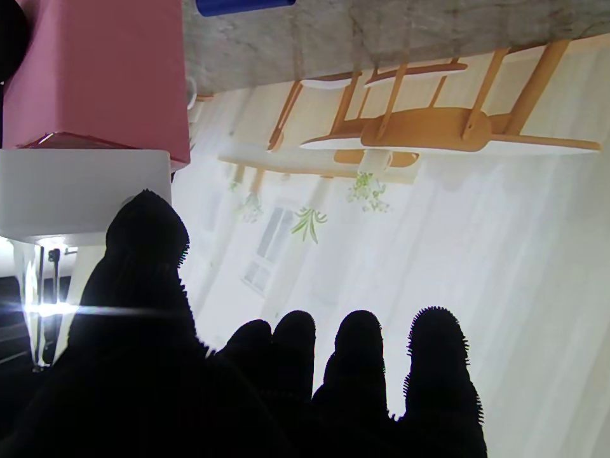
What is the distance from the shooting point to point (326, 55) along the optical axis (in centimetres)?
52.7

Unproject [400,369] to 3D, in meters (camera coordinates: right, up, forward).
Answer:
(0.099, -0.147, 0.373)

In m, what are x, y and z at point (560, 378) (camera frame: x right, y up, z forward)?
(0.205, -0.120, 0.298)

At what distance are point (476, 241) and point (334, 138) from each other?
285 millimetres

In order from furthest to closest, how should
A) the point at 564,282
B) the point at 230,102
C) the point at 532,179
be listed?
the point at 230,102 > the point at 532,179 > the point at 564,282

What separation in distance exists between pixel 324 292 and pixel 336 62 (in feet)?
1.159

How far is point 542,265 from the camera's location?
0.331 m

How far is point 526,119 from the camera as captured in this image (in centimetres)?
38.3

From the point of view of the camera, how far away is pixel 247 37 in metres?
0.496

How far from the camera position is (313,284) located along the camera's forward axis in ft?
1.643

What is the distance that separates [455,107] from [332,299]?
0.928 ft

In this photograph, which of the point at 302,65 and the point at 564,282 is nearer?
the point at 564,282

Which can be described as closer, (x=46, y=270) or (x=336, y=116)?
(x=336, y=116)

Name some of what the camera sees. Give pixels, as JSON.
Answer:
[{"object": "scraper", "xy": [88, 126]}]

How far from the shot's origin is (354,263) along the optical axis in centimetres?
46.5

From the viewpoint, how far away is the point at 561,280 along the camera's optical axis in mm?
319

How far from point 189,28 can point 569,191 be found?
1.631 ft

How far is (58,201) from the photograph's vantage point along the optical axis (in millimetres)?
105
